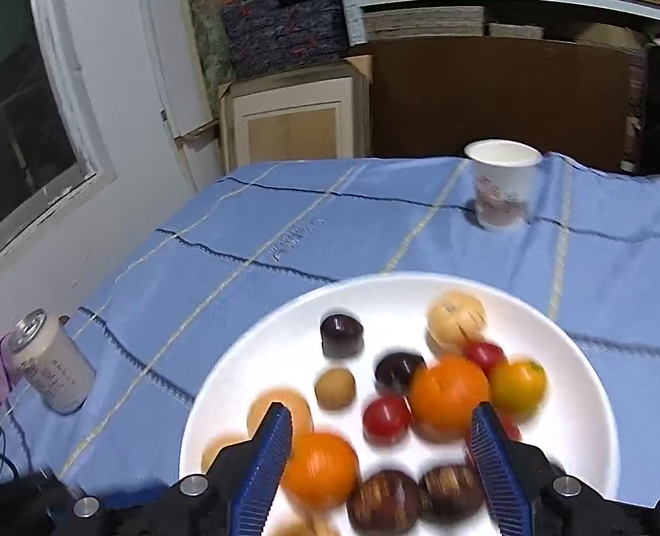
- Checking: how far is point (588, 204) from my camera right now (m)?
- Point (588, 204) has a depth from the camera of 0.389 m.
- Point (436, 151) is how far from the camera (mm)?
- Point (436, 151) sits 1210 mm from the camera.
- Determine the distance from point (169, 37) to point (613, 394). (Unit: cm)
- Going straight from point (169, 37) to point (613, 394) covers 165.0 cm.
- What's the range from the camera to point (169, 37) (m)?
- Looking through the camera, point (169, 37) is about 1.229 m away.
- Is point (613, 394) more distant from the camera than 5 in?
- Yes
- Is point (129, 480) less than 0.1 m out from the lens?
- No
